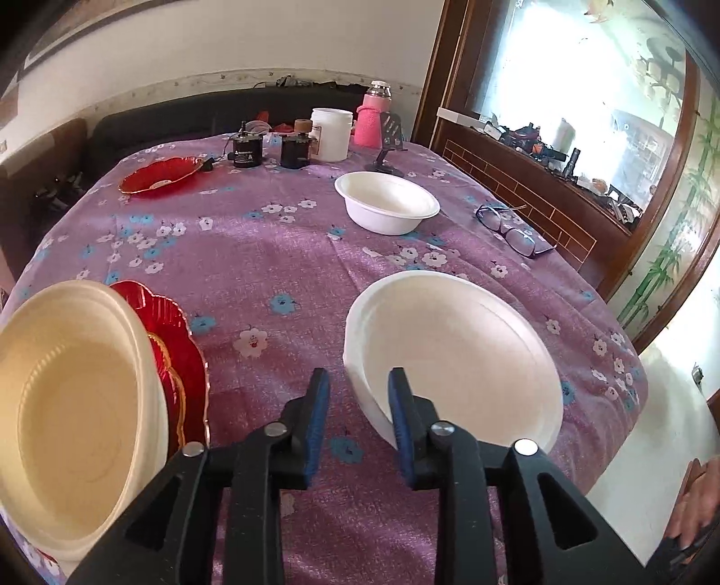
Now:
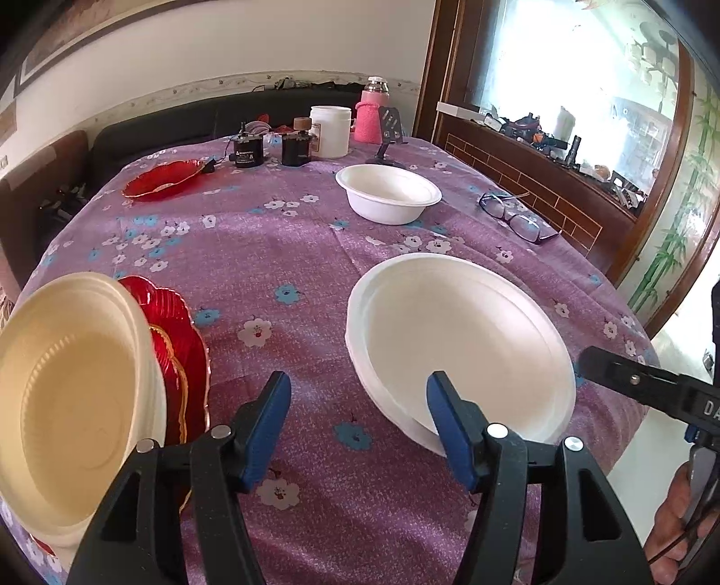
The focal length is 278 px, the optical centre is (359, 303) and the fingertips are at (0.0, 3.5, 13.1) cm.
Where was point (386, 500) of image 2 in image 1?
[378, 512]
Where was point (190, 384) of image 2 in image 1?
[187, 395]
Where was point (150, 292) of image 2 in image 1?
[145, 297]
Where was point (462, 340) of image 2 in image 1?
[454, 358]
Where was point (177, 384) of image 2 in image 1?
[175, 395]
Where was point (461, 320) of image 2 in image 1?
[455, 337]
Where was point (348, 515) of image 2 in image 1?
[341, 524]
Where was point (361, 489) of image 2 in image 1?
[354, 501]
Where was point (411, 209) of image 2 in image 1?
[409, 220]
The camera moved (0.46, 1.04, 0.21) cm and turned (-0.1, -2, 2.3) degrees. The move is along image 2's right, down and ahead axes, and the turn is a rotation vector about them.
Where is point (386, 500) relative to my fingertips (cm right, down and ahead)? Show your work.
Same point in image 1: (378, 512)
Lens distortion: too large to triangulate
Estimated depth ≈ 11.8 cm
Right of the camera ≈ 1.4 cm
Down from the camera ≈ 10.3 cm
From the fingertips = (right, down, depth) - fingertips = (1.4, 10.3, 11.8) - (0.0, 3.5, 13.1) = (1.4, 6.8, -1.3) cm
Is that point where the fingertips would close? no
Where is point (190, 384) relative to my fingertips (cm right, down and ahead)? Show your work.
Same point in image 1: (187, 395)
Lens distortion: too large to triangulate
Estimated depth ≈ 12.4 cm
Right of the camera ≈ -9.1 cm
Down from the camera ≈ 4.3 cm
From the fingertips = (right, down, depth) - fingertips = (-9.1, 4.3, 12.4) - (0.0, 3.5, 13.1) = (-9.1, 0.8, -0.7) cm
Is that point where the fingertips would close? no
